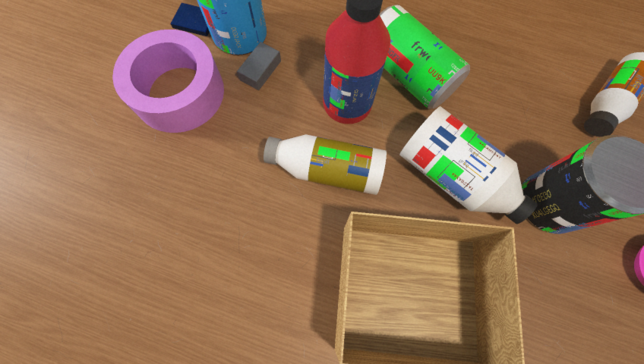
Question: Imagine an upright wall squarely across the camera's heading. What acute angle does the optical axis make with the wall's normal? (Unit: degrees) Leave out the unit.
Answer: 72

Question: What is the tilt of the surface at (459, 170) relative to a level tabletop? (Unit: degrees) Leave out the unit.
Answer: 41

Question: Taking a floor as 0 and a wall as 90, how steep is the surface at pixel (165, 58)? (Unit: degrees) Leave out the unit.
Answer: 90

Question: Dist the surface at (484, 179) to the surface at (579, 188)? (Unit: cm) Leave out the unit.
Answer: 7.8

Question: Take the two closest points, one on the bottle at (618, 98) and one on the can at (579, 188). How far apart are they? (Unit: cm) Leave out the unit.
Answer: 7.2

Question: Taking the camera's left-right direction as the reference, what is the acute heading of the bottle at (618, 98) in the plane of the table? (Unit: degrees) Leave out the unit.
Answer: 49

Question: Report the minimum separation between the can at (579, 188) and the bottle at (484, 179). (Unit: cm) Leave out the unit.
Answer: 0.5

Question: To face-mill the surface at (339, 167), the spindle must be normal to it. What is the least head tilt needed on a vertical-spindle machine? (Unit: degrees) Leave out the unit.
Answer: 28

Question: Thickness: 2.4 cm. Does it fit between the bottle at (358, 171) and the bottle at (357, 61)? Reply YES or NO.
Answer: YES

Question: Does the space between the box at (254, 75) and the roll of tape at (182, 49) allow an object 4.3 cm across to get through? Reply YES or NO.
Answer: NO

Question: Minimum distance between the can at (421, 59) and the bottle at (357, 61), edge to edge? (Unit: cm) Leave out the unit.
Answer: 2.5

